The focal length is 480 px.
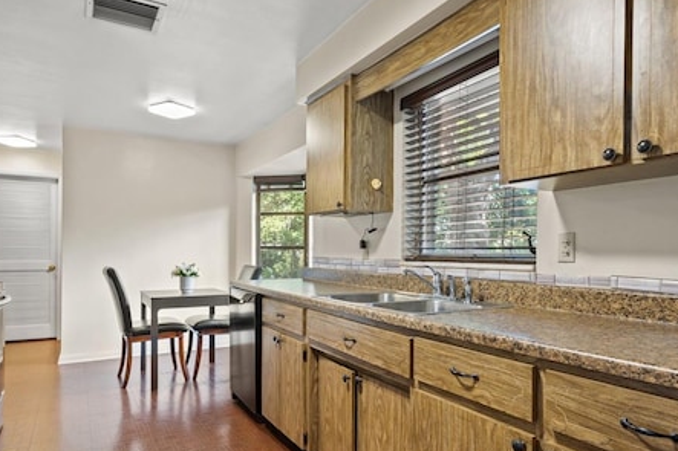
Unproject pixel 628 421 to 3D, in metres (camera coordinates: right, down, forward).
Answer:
(0.64, 0.43, 1.02)

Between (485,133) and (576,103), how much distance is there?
34.8 inches

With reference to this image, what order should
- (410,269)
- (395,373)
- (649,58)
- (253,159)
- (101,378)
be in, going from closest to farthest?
(649,58) < (395,373) < (410,269) < (101,378) < (253,159)

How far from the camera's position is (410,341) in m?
1.73

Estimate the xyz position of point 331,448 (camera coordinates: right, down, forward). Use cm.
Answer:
(-4, 110, 230)

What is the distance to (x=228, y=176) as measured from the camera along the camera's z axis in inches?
234

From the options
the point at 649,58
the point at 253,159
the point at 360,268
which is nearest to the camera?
the point at 649,58

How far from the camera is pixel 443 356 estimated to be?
5.12ft

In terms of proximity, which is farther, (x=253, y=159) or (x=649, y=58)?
(x=253, y=159)

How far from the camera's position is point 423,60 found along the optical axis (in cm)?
242

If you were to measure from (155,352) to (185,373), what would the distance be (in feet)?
1.33

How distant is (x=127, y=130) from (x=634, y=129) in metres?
4.96

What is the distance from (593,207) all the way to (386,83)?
1339 millimetres

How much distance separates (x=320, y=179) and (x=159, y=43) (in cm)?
129

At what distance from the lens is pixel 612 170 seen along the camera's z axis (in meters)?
1.52

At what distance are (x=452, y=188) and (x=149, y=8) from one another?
6.23ft

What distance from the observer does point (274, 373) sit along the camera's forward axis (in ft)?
9.40

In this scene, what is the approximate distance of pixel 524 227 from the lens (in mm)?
2182

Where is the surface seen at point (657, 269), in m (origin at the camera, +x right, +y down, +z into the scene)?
(1.05, 0.15, 1.57)

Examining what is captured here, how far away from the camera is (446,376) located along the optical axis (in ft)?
5.06

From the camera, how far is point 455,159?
2611 millimetres

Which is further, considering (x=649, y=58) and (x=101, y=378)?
(x=101, y=378)

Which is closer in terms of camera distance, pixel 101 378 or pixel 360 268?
pixel 360 268
